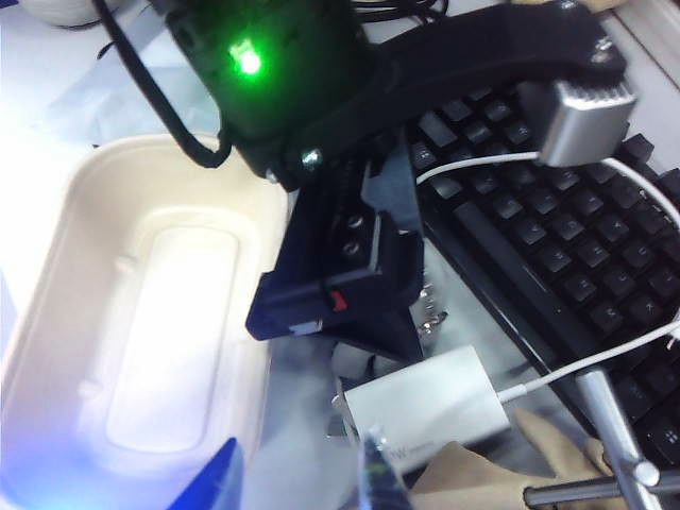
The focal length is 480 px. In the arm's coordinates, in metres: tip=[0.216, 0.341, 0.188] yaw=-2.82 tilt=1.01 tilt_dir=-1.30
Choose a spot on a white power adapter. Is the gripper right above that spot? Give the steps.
White power adapter: pixel (440, 401)
Spot straight below the gripper: (304, 473)
Error right in the picture ≈ 0.062 m
Error up in the picture ≈ 0.031 m
Picture right, in the arm's axes = (cos(yaw), sin(yaw)) = (cos(-2.82), sin(-2.82)) = (-0.949, -0.316)
Picture up, in the arm's axes = (-sin(yaw), cos(yaw)) = (0.316, -0.949)
Move = error right × picture right + error up × picture up = 0.062 × (-0.949, -0.316) + 0.031 × (0.316, -0.949) = (-0.049, -0.049) m
New position = tip + move = (0.216, 0.341) + (-0.049, -0.049) = (0.167, 0.292) m
Length of the move = √((-0.049)² + (-0.049)²) = 0.069 m
Lined up (within 0.02 m)? 0.069 ≥ 0.02, so no
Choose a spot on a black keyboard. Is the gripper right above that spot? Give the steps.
Black keyboard: pixel (570, 257)
Spot straight below the gripper: (304, 473)
Error right in the picture ≈ 0.138 m
Error up in the picture ≈ 0.110 m
Picture right, in the arm's axes = (cos(yaw), sin(yaw)) = (cos(-2.82), sin(-2.82)) = (-0.949, -0.316)
Picture up, in the arm's axes = (-sin(yaw), cos(yaw)) = (0.316, -0.949)
Move = error right × picture right + error up × picture up = 0.138 × (-0.949, -0.316) + 0.110 × (0.316, -0.949) = (-0.096, -0.148) m
New position = tip + move = (0.216, 0.341) + (-0.096, -0.148) = (0.120, 0.193) m
Length of the move = √((-0.096)² + (-0.148)²) = 0.176 m
Lined up (within 0.02 m)? 0.176 ≥ 0.02, so no
